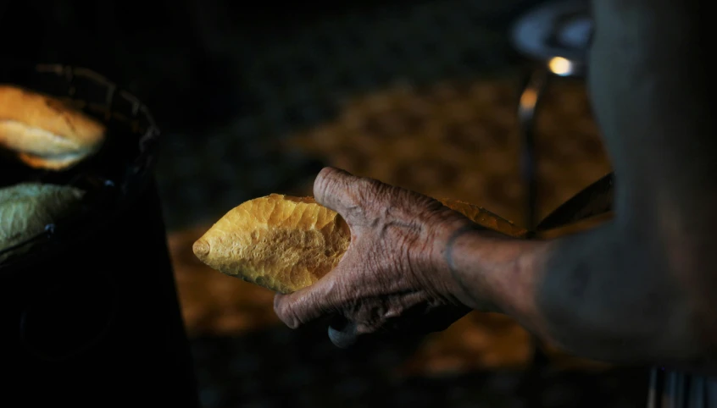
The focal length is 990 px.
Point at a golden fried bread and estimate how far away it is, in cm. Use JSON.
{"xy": [294, 239], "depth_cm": 60.6}
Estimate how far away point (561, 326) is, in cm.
44.7
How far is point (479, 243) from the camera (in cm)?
48.6
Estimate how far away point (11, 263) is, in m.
0.65
